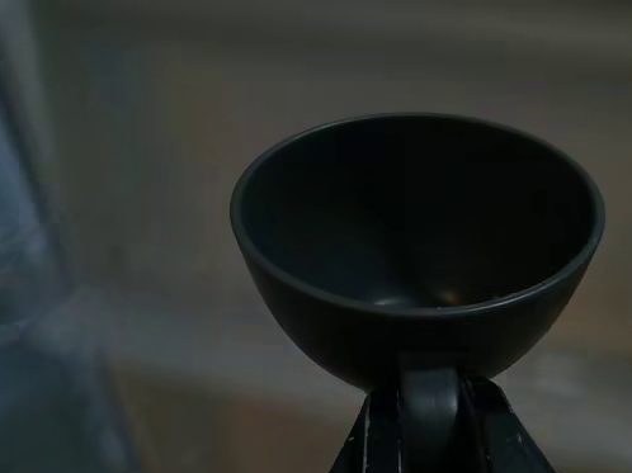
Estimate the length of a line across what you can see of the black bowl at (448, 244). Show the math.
Real size ≈ 7.1 cm
Edges: (248, 264), (602, 229)
Size in the image = √((602 − 248)² + (264 − 229)²) = 356 px
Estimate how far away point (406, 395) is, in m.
0.092
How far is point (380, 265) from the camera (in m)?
0.172
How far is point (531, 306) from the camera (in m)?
0.095
